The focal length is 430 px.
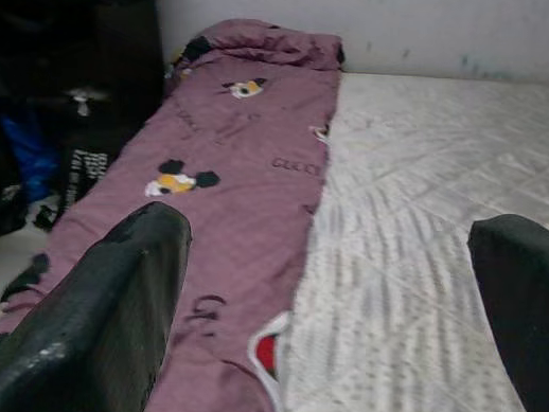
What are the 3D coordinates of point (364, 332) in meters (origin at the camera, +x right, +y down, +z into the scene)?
(0.118, 0.166, 0.561)

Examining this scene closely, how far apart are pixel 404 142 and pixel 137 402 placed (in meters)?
0.99

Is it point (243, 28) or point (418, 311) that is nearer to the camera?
point (418, 311)

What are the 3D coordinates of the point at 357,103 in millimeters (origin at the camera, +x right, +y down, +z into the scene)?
(231, -284, 1193)

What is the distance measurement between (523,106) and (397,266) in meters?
0.82

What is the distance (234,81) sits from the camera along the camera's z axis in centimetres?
122.8

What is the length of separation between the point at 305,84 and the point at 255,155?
40.4 centimetres

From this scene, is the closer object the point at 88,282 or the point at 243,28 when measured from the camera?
the point at 88,282

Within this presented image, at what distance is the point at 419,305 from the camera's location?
597 mm

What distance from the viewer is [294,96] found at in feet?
3.73

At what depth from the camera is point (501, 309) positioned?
0.09 meters

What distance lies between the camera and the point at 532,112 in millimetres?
1149

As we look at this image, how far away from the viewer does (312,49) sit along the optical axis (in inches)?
50.91

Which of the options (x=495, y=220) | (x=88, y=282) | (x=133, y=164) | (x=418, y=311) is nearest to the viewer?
(x=88, y=282)

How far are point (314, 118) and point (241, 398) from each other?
74.3 cm

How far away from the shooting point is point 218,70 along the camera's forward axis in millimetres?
1293

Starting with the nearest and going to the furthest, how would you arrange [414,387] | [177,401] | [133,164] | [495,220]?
[495,220]
[177,401]
[414,387]
[133,164]

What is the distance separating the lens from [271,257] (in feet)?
2.12

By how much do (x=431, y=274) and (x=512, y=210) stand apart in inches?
10.08

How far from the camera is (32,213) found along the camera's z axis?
1.44 metres

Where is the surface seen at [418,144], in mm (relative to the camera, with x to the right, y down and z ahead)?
(333, -142, 987)

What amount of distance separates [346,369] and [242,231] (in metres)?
0.28

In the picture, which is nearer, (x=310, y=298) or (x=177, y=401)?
(x=177, y=401)
